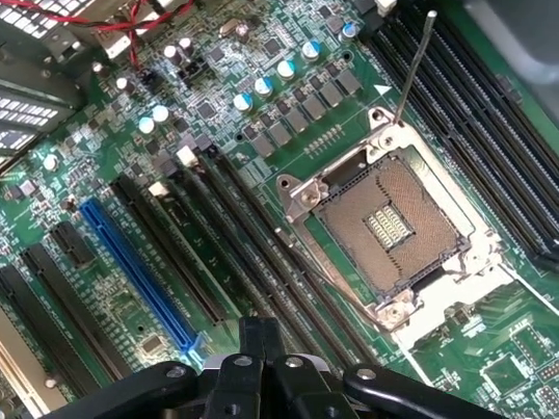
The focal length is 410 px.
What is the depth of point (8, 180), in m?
0.223
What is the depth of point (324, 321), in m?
0.206
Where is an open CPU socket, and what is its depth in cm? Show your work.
Location: (391, 226)
Edges: (328, 277), (457, 183)
Apparent size = √((457 - 328)² + (277 - 183)²) = 160 px
Real size ≈ 7.8 cm
Depth = focal length · real size / apparent size = 410 · 7.8 / 160 = 20.0 cm
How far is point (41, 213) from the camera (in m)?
0.221
